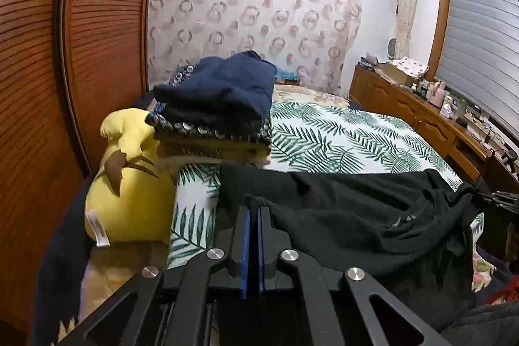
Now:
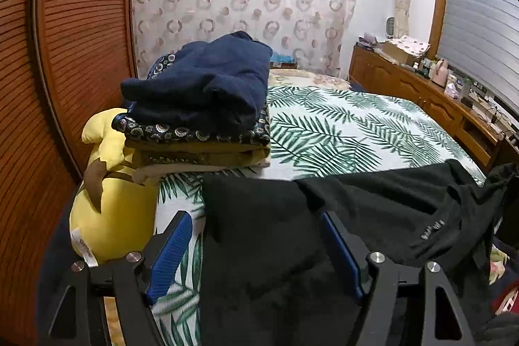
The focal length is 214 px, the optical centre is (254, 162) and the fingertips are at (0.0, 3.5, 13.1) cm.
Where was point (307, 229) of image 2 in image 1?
[296, 210]
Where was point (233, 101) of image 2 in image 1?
[245, 109]
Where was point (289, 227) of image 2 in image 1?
[283, 207]
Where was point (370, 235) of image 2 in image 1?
[346, 219]
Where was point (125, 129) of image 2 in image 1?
[156, 124]
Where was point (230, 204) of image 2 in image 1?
[240, 186]
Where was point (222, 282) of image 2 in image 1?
[229, 247]
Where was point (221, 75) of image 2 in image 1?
[236, 89]
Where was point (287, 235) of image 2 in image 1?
[281, 212]
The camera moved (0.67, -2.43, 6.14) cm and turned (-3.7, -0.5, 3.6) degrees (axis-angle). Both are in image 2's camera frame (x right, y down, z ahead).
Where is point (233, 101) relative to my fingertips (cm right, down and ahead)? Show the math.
Same point in image 1: (245, 109)
Lens distortion: too large to triangulate
Depth ≈ 18.9 cm
Right of the camera ≈ -1.9 cm
Down from the camera ≈ -5.6 cm
Offset = (right, down, depth) - fingertips = (-1.9, -5.6, 18.9) - (0.0, 3.5, 13.1) = (-1.9, -9.1, 5.8) cm
Between the fingers? no
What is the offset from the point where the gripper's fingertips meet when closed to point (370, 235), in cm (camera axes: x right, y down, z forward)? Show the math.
Same point in image 1: (346, 219)
Lens distortion: too large to triangulate
Depth ≈ 18.0 cm
Right of the camera ≈ 11.5 cm
Down from the camera ≈ 7.3 cm
Offset = (right, down, depth) - fingertips = (11.5, 7.3, 18.0) - (0.0, 3.5, 13.1) = (11.5, 3.8, 4.9) cm
Between the fingers? no
